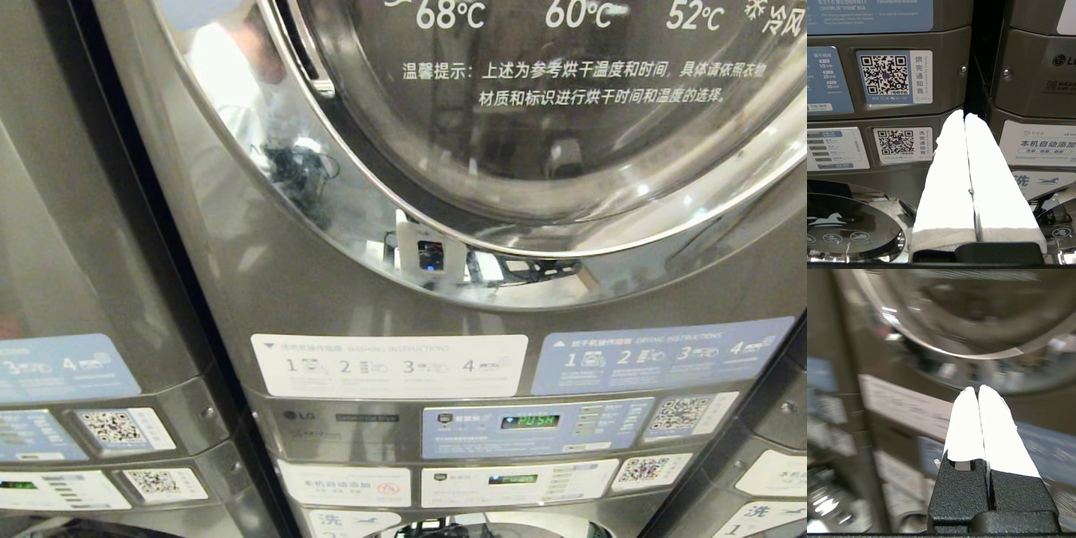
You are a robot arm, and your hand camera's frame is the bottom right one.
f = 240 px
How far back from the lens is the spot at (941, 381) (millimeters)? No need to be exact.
446mm
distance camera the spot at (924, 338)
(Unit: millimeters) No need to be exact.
434mm
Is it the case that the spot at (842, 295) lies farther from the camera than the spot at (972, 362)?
Yep
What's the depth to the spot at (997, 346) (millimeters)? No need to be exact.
369mm
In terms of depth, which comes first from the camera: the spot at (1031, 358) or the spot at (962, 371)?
The spot at (1031, 358)
